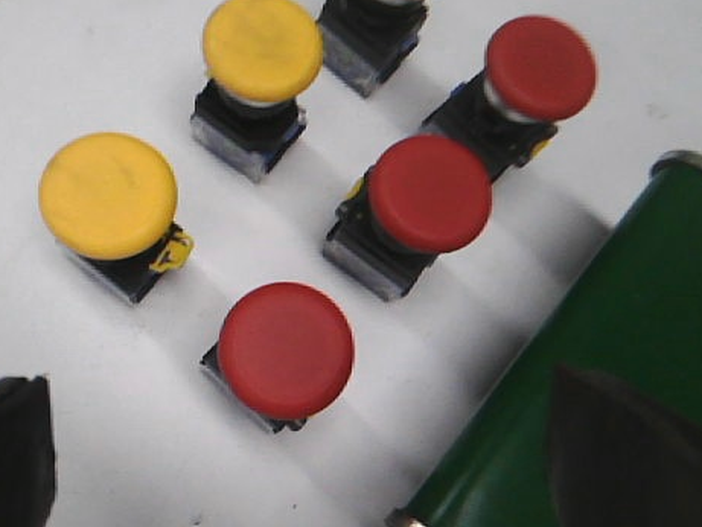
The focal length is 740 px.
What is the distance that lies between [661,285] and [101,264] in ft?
0.588

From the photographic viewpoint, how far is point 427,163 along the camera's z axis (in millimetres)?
229

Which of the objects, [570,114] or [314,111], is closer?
[570,114]

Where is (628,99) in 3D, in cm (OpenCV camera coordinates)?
(12.3, -7.3, 34.4)

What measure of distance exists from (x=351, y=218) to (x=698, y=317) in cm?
11.3

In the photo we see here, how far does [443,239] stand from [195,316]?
0.340 feet

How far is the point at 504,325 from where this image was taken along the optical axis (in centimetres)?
30.2

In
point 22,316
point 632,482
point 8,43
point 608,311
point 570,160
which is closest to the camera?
point 632,482

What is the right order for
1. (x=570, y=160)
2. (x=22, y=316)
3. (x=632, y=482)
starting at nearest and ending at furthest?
(x=632, y=482) < (x=22, y=316) < (x=570, y=160)

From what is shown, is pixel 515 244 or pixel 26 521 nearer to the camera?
pixel 26 521

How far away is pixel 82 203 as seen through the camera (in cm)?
20.4

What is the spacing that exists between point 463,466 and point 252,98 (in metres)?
0.125

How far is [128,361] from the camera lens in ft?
0.877

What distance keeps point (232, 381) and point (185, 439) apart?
7.5cm

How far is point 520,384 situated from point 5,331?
0.579 ft

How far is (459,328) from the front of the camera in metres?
0.298

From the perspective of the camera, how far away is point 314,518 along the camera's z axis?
0.268m

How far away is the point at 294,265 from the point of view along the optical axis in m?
0.290

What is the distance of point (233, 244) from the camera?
0.287 m

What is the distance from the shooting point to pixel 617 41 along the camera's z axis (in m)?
0.351

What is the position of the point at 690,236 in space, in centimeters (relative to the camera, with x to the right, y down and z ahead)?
(10.8, -0.9, 24.9)

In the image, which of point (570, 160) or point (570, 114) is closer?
point (570, 114)

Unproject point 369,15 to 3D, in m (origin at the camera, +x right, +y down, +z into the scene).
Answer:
(0.007, -0.090, 0.272)
